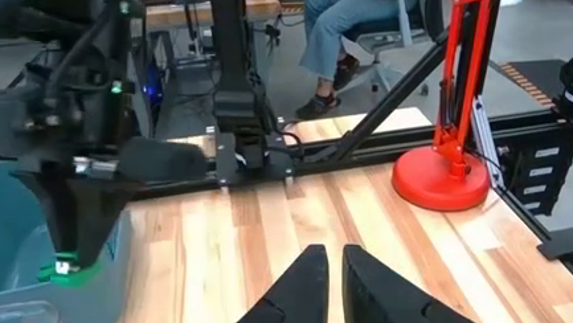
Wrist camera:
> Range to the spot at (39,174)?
It's 0.296 m away.
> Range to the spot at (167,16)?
It's 1.774 m away.
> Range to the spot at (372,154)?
It's 0.745 m away.
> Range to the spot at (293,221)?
It's 0.634 m away.
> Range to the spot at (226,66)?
It's 0.614 m away.
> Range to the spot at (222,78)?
It's 0.620 m away.
